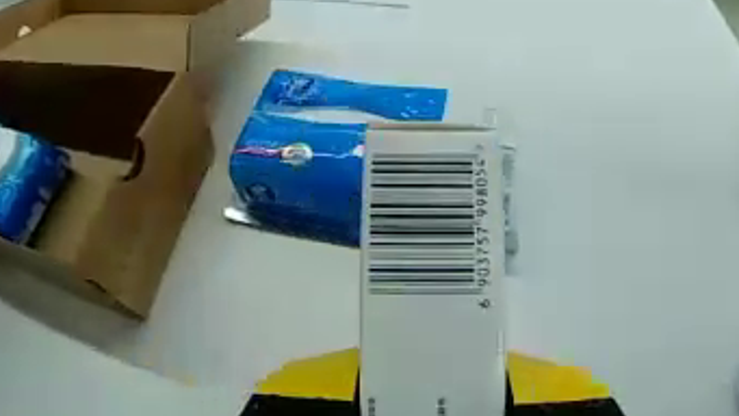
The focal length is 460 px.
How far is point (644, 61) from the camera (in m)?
0.456
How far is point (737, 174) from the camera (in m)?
0.360
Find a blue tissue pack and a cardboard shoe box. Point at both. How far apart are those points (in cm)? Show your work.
Blue tissue pack: pixel (293, 167), depth ≈ 27.4 cm
Cardboard shoe box: pixel (87, 63), depth ≈ 28.5 cm
Gap across the image ≈ 19.9 cm
Depth gap = 28.5 - 27.4 = 1.1 cm
Straight-line distance = sqrt(gap across the image^2 + depth gap^2) = sqrt(19.9^2 + 1.1^2) = 19.9 cm
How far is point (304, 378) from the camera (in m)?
0.089
